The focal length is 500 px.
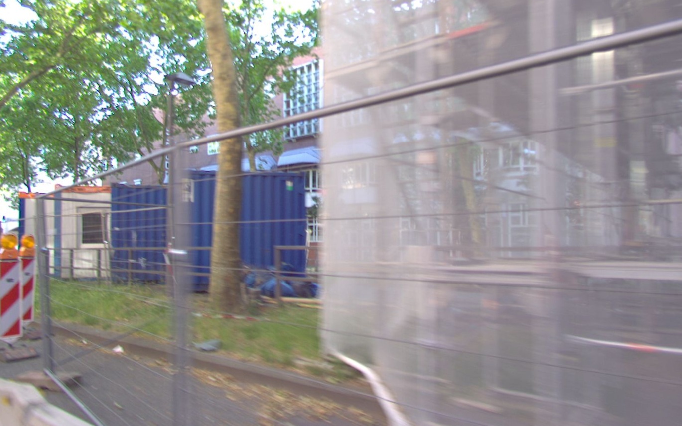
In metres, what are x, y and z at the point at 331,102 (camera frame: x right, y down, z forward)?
(-0.03, -0.32, 1.52)

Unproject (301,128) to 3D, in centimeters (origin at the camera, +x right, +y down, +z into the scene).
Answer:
(-14, -28, 172)

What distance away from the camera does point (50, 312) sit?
31.3 ft

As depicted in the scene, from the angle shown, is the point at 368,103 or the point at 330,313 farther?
the point at 330,313

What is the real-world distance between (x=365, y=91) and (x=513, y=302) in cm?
180

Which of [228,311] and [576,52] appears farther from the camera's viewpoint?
[228,311]

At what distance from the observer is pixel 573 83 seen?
111 inches

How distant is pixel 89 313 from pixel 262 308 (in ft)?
11.0

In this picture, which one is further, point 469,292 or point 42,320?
point 42,320

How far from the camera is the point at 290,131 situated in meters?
1.69

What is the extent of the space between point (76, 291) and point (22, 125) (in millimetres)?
24506

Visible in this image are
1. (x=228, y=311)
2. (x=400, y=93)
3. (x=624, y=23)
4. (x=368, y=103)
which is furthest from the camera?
(x=228, y=311)

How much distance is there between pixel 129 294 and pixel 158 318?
7.03ft

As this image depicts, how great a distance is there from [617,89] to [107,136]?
34600 mm

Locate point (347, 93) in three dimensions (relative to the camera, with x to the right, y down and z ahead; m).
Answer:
(0.02, -0.35, 1.50)

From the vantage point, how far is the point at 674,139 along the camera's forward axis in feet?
9.03

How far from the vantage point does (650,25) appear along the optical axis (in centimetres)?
110

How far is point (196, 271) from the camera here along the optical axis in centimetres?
1045

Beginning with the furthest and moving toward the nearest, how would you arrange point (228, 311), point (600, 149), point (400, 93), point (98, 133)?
point (98, 133), point (228, 311), point (600, 149), point (400, 93)

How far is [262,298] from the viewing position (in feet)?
30.2

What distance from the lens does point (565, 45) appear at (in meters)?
1.17

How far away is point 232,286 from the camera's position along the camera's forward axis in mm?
7921

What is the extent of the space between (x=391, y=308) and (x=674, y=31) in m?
11.0
